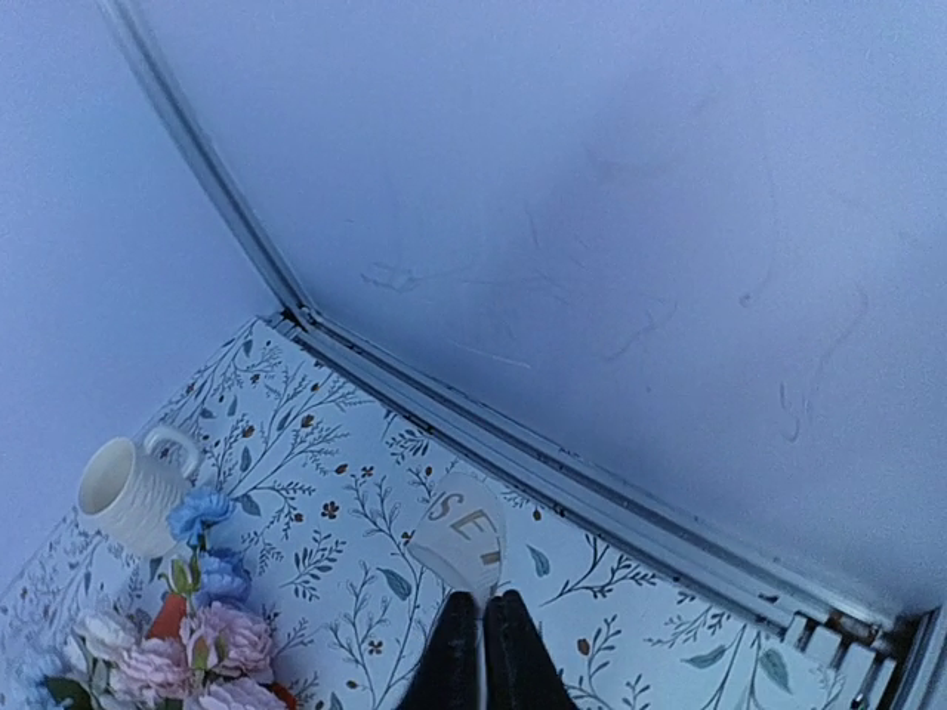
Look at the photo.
Operator: Relative to the cream mug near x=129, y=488, which way, right or left in the camera view, is the gripper's sideways misalignment?
Robot: Right.
Operator: Annotating this image, I draw a line starting at the gripper and ending at the bouquet. Does it head left or right?
Robot: Left.
Operator: If the two were slid sideways, each keeping its distance from the camera, until they overlapped in the picture, which of the bouquet or the cream mug would be partly hidden?
Robot: The cream mug.
Operator: If the image were cropped to keep only x < width / 2, would the bouquet be cut out?
Robot: No.
